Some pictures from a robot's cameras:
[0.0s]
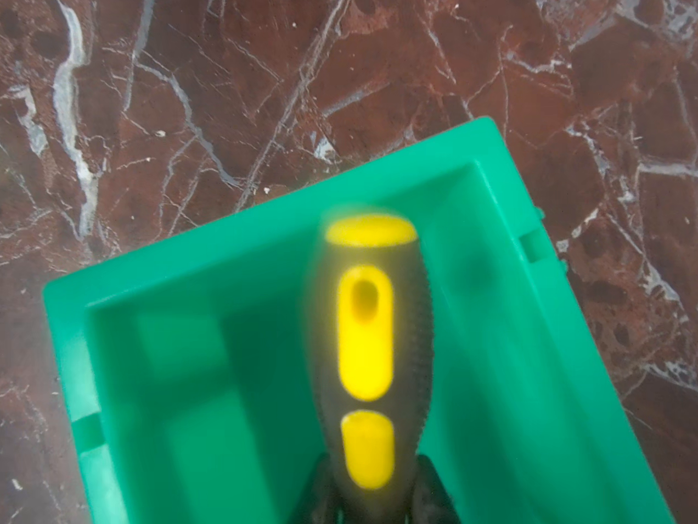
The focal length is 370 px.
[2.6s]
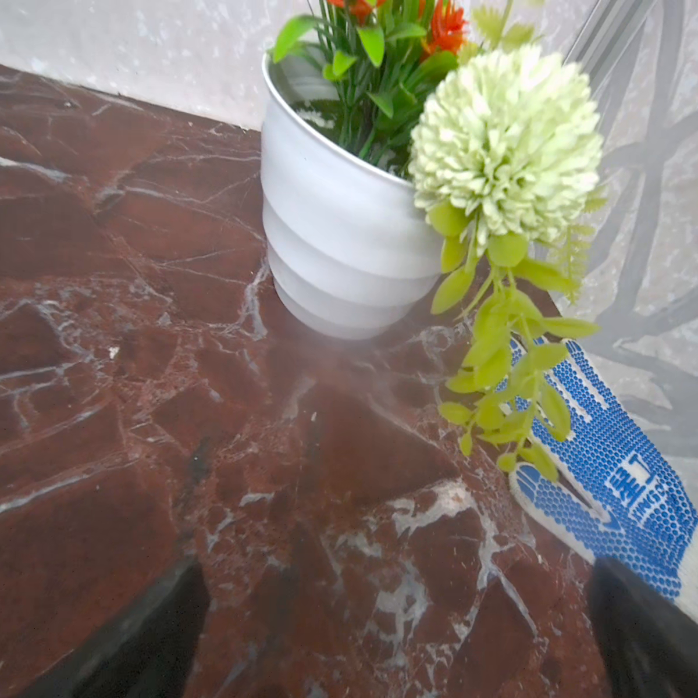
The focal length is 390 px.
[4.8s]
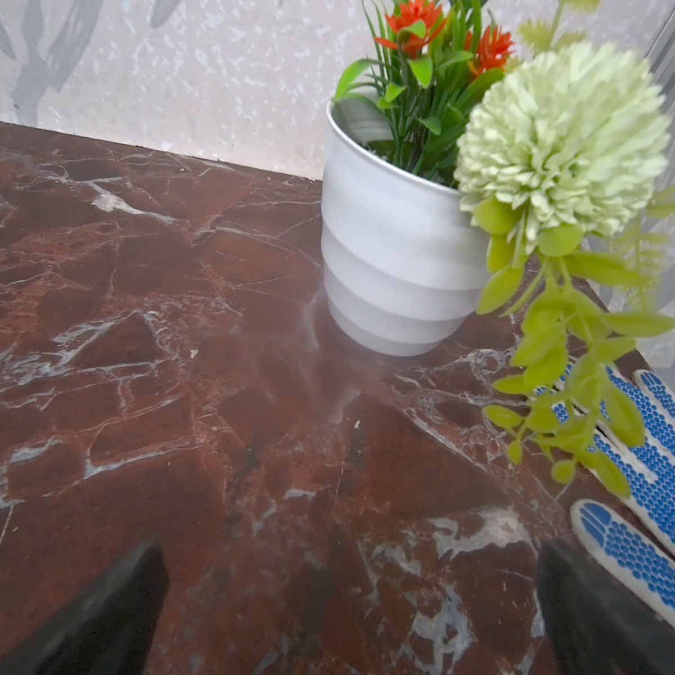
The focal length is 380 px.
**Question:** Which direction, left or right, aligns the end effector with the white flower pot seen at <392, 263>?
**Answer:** right

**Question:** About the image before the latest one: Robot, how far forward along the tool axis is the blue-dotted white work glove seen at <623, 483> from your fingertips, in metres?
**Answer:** 0.130

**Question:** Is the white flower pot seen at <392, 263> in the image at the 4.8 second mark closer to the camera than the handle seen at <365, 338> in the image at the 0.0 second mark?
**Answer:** No.

